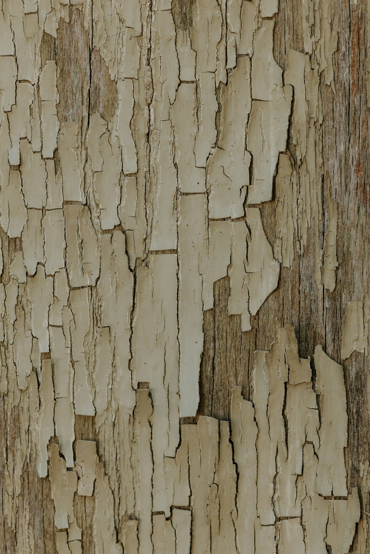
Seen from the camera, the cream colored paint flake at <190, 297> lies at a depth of 0.18 meters.
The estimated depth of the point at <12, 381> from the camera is 0.19 meters.
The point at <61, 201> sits 0.18 meters from the camera.
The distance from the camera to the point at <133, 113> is 0.18 meters.
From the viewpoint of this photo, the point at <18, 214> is 0.19 meters away.
